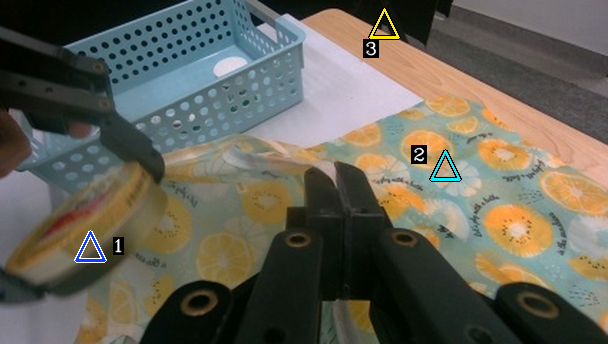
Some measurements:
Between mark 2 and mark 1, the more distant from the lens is mark 2.
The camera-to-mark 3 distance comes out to 140 centimeters.
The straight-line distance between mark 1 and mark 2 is 29 centimeters.
